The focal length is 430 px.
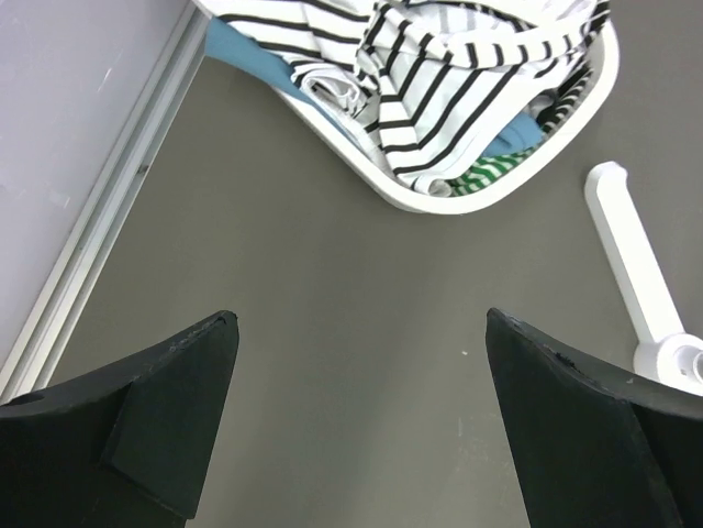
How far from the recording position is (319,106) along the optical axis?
1.026ft

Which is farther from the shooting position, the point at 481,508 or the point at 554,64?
the point at 481,508

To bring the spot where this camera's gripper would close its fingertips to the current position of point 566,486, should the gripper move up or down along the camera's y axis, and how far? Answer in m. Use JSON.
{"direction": "down", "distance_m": 0.028}

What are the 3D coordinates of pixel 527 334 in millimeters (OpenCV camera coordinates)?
(46, 19, 114)

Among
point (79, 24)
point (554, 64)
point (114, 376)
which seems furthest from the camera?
point (79, 24)

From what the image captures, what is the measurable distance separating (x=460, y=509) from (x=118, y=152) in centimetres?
44.4

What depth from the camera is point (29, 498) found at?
0.202 feet

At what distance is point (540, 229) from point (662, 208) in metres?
0.125

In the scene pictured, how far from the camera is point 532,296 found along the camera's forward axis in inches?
14.99

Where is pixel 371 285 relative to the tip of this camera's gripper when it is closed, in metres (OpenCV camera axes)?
(0.012, -0.001, 0.225)

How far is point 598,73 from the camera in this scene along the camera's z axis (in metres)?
0.332

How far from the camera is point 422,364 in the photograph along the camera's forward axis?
14.33 inches

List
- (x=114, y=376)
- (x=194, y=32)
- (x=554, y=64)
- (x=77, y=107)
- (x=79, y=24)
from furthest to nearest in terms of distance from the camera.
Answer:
(x=194, y=32), (x=77, y=107), (x=79, y=24), (x=554, y=64), (x=114, y=376)

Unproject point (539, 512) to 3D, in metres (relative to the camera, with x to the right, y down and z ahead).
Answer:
(0.045, 0.061, 0.104)

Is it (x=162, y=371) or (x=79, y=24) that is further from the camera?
(x=79, y=24)

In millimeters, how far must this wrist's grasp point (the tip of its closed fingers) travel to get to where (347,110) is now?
215

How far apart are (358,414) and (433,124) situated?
237 mm

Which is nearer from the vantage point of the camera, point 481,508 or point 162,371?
point 162,371

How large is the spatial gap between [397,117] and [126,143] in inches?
10.48

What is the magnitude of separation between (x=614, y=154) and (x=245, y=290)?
371 mm

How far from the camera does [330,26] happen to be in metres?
0.296

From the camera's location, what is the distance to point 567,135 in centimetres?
31.6

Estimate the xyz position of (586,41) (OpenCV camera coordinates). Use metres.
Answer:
(0.182, -0.178, 0.338)

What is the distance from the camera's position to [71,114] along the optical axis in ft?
1.220

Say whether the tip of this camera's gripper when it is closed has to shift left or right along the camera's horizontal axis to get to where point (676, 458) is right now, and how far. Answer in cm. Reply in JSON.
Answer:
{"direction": "right", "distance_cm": 4.3}

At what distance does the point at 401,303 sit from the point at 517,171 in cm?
14.2

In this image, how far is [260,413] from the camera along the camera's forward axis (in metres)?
0.350
